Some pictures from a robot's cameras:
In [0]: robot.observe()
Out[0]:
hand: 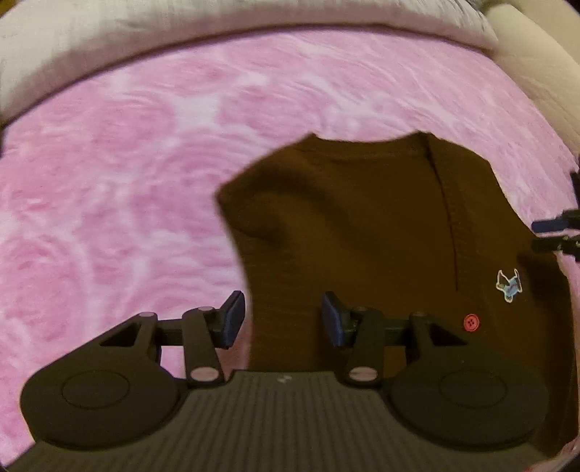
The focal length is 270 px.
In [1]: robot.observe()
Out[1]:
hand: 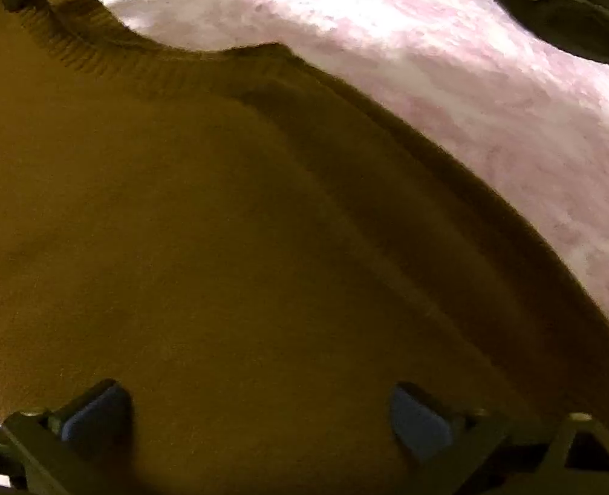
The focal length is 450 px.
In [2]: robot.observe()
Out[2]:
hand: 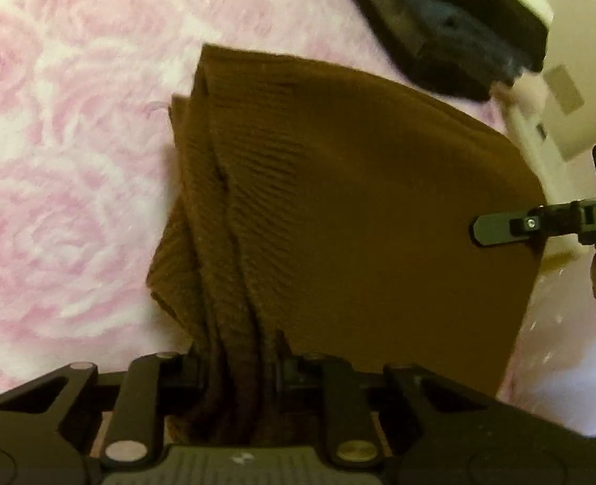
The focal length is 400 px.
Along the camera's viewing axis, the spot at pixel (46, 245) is 19 centimetres out.
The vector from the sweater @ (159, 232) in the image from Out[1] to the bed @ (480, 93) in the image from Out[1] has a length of 28 centimetres.
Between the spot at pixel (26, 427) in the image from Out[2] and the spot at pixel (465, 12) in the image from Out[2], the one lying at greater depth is the spot at pixel (465, 12) in the image from Out[2].
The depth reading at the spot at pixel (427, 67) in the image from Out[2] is 50 centimetres.
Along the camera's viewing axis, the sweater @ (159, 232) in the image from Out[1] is 17 centimetres out.
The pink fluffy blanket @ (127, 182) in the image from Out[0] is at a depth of 21 centimetres.
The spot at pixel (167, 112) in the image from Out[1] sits 20 centimetres from the camera.
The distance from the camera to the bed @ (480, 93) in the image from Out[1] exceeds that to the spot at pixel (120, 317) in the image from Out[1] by 17 centimetres.
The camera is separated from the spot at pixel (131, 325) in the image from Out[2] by 20 centimetres.
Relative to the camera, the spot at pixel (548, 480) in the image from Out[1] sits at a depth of 6 centimetres.
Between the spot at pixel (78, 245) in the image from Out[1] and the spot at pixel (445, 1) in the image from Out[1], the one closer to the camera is the spot at pixel (78, 245) in the image from Out[1].
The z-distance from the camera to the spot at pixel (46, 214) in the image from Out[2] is 19 centimetres.
